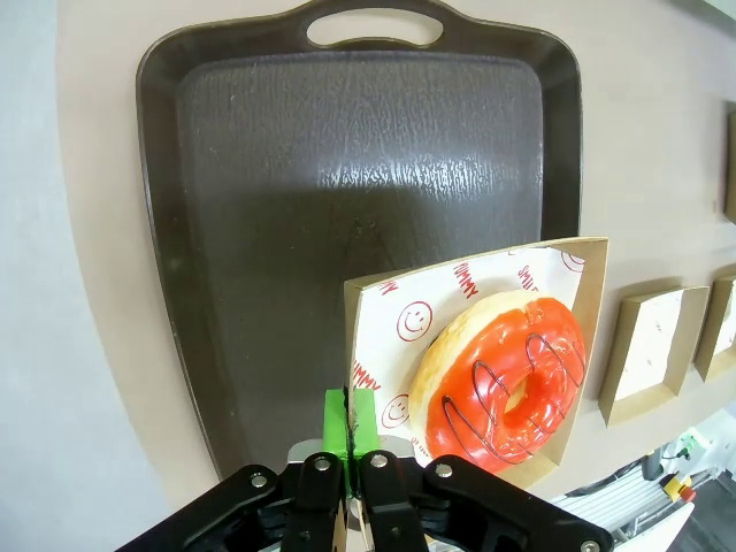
So how far away from us is the glossy red donut near 501,380 in this picture?
A: 23 inches B: 6 inches C: 46 inches D: 12 inches
=> B
What distance is the spot at 473,490 from the camera at?
A: 14 inches B: 3 inches C: 7 inches
=> B
The spot at 207,84 further away than the spot at 582,461?
A: No B: Yes
=> A
